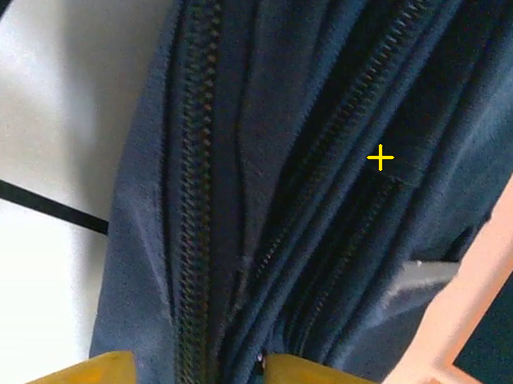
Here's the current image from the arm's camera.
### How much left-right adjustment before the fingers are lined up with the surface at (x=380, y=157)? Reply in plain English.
It comes to 4.6 cm right.

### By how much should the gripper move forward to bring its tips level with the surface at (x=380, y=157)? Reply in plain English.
Roughly 4.0 cm ahead of the tips.

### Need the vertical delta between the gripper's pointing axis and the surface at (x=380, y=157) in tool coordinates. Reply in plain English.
About 3.2 cm up.

